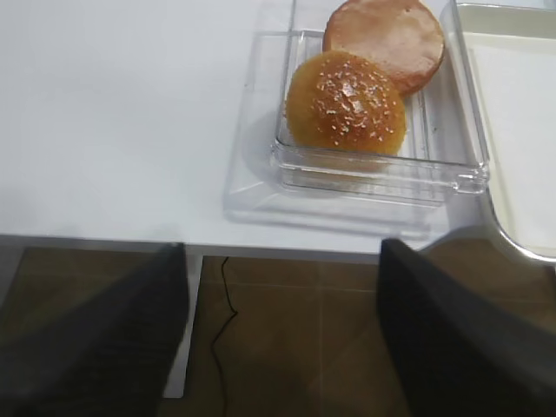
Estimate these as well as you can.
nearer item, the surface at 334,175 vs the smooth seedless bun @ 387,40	The surface at 334,175
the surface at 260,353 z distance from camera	98.9 centimeters
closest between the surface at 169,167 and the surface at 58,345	The surface at 58,345
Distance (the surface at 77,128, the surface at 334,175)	20.2 centimeters
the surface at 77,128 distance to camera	32.9 centimeters
